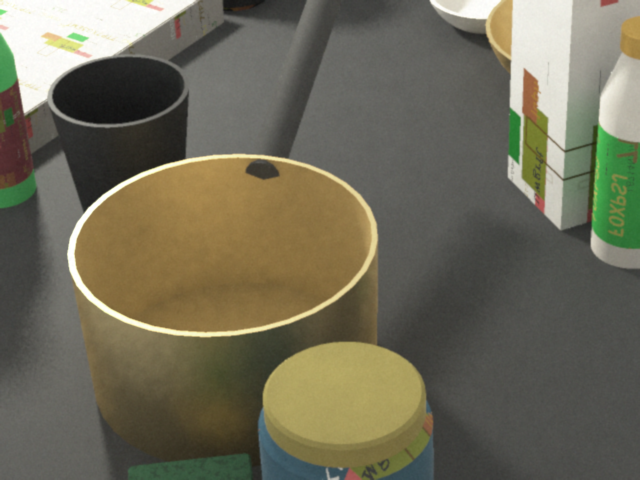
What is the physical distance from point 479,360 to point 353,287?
0.419 feet

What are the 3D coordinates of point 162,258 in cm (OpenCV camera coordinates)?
(-9.5, 1.1, 99.8)

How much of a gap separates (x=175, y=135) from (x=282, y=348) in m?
0.223

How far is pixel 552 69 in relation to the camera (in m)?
1.011

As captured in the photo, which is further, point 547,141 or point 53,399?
point 547,141

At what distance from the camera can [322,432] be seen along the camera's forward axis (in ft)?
2.522

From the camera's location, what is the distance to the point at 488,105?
3.907ft

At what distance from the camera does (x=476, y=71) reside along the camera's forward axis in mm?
1231

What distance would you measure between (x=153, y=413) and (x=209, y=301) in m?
0.140

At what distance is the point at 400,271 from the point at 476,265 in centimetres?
4.8

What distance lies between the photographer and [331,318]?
0.863m

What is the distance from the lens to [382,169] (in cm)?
112.9

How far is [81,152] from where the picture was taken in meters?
1.018

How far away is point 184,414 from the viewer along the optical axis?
0.876 meters

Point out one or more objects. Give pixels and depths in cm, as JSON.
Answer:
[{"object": "cup", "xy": [119, 102], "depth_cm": 108.1}]

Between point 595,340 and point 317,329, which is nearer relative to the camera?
point 317,329

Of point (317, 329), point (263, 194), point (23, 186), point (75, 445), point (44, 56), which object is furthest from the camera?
point (44, 56)

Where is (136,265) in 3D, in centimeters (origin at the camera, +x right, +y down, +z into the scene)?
(-11.0, 1.5, 98.7)
